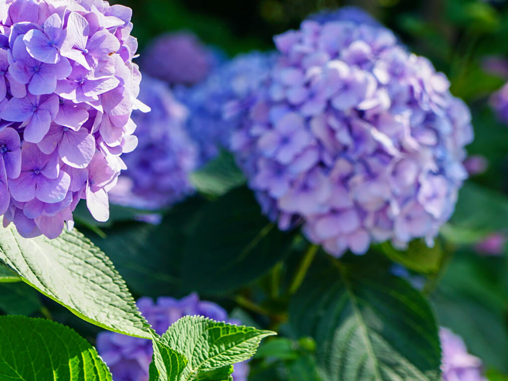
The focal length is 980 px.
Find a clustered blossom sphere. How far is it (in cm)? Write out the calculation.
Location: (354, 139)
Endpoints: (275, 37), (436, 232)
Apparent span = sqrt((436 - 275)^2 + (232 - 37)^2) = 253 px
Actual span: about 18.4 cm
Depth = focal length * actual span / apparent span = 980 * 18.4 / 253 = 71.3 cm
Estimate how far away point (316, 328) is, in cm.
72.1
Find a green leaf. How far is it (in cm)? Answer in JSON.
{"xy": [60, 271], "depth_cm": 50.5}
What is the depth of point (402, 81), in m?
0.705
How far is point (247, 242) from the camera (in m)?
0.748
